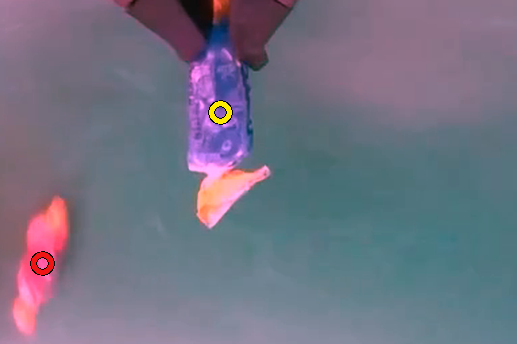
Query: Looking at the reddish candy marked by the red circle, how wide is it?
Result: 1.6 centimeters
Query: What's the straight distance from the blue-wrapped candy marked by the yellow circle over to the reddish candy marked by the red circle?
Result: 13.6 centimeters
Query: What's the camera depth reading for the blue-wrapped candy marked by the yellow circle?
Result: 9.9 centimeters
